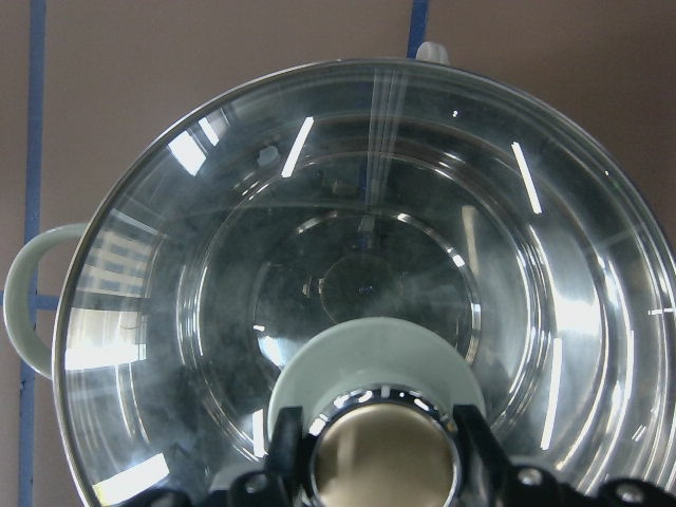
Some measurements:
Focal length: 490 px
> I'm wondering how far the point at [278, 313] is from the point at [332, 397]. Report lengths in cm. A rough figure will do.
15 cm
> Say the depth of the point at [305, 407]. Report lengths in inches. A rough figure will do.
6 in
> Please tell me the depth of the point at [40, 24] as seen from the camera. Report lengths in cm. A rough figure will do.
31 cm
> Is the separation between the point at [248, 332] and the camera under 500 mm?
yes
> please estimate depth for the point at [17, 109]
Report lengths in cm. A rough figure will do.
32 cm
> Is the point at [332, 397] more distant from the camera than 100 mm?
yes
